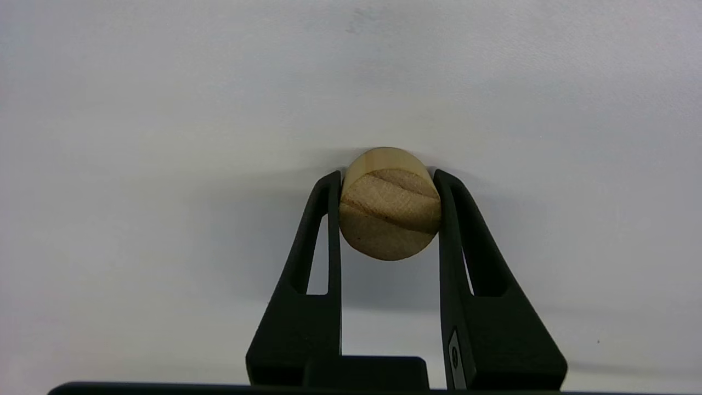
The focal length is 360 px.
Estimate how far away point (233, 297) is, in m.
0.165
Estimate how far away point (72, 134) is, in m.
0.140
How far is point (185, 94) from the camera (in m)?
0.131
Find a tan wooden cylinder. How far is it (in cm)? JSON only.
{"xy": [391, 203], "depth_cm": 11.2}
